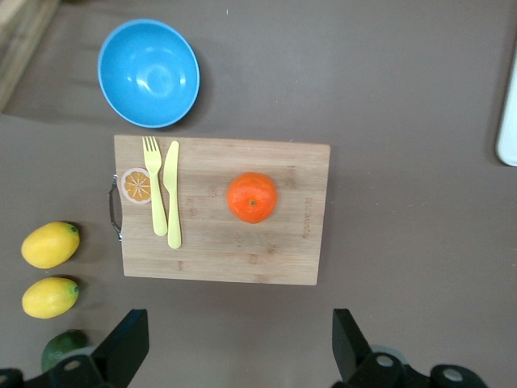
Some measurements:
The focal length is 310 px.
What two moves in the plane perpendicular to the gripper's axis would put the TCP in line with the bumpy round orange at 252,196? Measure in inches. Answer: Left: 0.1 in; up: 1.6 in
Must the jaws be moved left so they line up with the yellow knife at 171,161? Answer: Yes
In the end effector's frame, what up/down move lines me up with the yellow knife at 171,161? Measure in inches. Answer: Up: 3.5 in
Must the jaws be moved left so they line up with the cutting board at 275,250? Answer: No
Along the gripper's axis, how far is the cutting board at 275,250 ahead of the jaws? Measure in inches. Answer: About 14.0 in
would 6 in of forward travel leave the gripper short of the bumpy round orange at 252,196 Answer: Yes
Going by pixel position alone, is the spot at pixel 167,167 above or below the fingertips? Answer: Above
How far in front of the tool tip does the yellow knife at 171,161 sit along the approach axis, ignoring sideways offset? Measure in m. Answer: About 0.329 m
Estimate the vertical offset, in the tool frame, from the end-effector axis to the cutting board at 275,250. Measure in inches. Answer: Down: 2.3 in
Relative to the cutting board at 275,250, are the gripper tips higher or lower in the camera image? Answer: Lower
